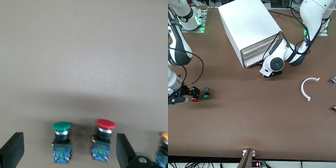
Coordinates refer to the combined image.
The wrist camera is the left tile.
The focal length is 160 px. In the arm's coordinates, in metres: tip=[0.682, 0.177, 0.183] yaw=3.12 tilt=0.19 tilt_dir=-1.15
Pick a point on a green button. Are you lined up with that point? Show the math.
Green button: pixel (62, 140)
Going straight down, the gripper lands at: (83, 111)
Gap right in the picture: about -0.044 m
Gap up in the picture: about -0.057 m
Picture right, in the arm's axes = (cos(yaw), sin(yaw)) = (cos(3.12), sin(3.12)) = (-1.000, 0.022)
Picture up, in the arm's axes = (-sin(yaw), cos(yaw)) = (-0.022, -1.000)
Move = gap right * picture right + gap up * picture up = -0.044 * (-1.000, 0.022) + (-0.057) * (-0.022, -1.000) = (0.045, 0.056) m
New position = tip + move = (0.682, 0.177) + (0.045, 0.056) = (0.727, 0.233) m
Distance to move = sqrt(0.045^2 + 0.056^2) = 0.072 m
Lined up (within 0.02 m)? 0.072 >= 0.02, so no
